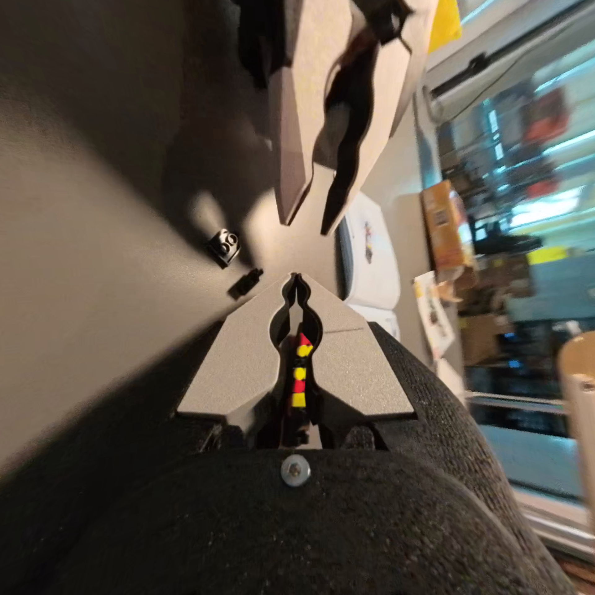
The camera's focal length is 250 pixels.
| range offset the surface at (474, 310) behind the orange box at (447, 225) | 205.5 cm |
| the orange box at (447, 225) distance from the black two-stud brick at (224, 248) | 44.3 cm |
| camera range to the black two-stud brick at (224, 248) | 14.3 cm |
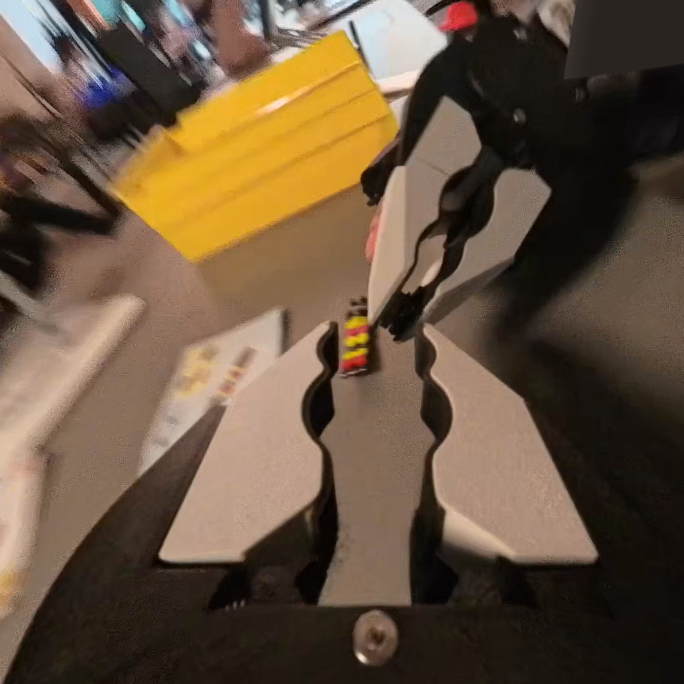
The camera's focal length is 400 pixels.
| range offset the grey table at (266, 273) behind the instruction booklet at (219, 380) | 9.2 cm |
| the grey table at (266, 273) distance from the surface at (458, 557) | 37.2 cm |
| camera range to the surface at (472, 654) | 4.5 cm |
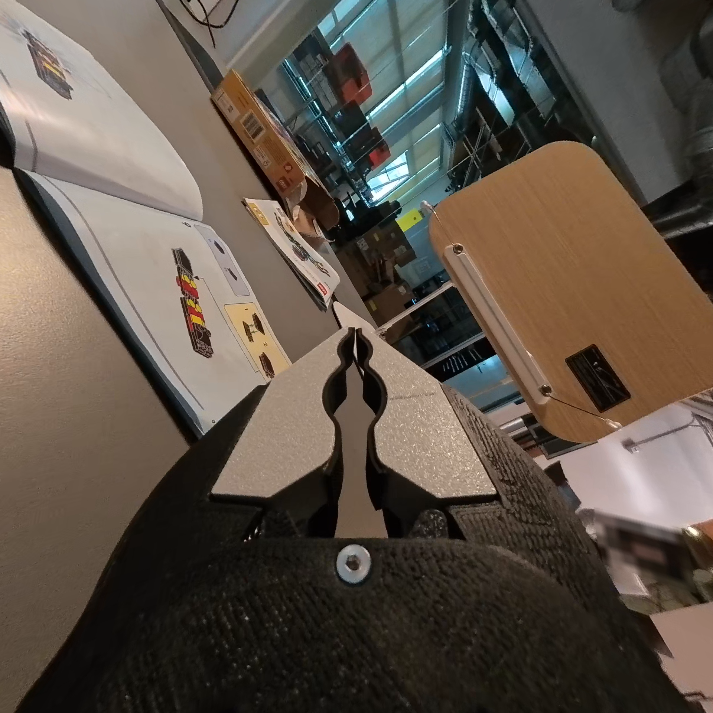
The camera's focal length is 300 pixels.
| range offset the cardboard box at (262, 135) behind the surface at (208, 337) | 22.5 cm |
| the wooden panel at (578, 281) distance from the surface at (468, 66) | 532.1 cm |
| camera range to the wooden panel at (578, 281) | 35.9 cm |
